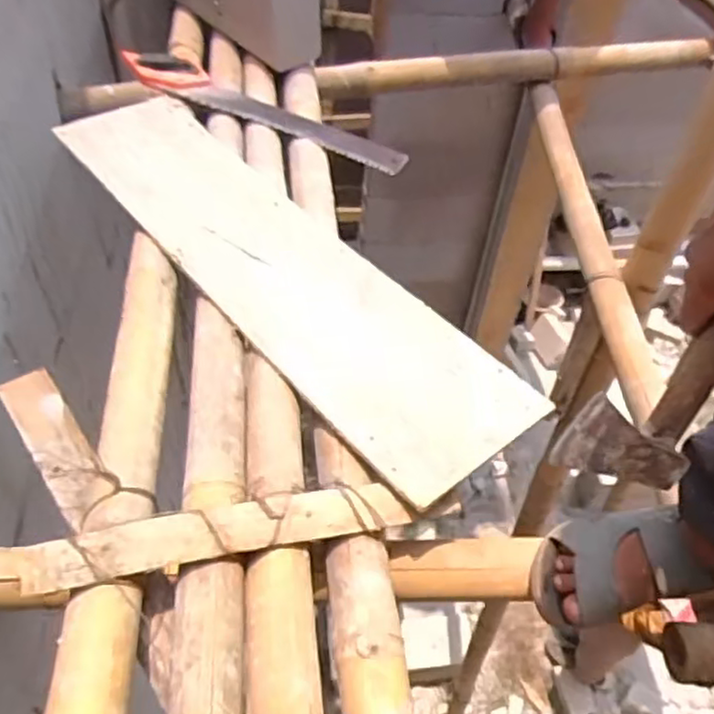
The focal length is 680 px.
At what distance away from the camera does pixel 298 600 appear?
609 millimetres

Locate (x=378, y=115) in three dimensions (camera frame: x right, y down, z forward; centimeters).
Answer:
(6.2, -67.7, 190.5)

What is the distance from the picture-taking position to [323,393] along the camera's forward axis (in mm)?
754

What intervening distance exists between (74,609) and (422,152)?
1.824 meters

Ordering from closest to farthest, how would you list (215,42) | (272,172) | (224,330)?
(224,330)
(272,172)
(215,42)

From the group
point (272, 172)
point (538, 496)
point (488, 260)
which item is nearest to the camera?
point (272, 172)

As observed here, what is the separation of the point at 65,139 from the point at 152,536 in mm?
735

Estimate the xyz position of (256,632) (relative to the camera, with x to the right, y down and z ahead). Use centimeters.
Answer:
(-8.8, 24.1, 59.1)

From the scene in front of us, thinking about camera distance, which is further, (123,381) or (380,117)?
(380,117)

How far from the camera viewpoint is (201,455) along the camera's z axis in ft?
2.278

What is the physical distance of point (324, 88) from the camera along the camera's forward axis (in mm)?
1450

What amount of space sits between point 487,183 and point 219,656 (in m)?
2.012

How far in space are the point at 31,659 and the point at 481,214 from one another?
193.6cm

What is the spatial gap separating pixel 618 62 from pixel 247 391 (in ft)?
4.365

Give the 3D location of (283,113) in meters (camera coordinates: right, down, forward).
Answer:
(-0.130, -0.433, 1.206)

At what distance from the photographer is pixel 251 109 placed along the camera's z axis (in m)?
1.189

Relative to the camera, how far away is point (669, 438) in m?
0.436

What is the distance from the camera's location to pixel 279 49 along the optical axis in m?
1.479

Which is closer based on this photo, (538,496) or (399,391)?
(399,391)

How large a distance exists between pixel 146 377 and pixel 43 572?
0.851 ft

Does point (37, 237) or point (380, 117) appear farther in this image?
point (380, 117)

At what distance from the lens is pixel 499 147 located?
216.9cm

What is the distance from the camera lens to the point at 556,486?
5.039 feet
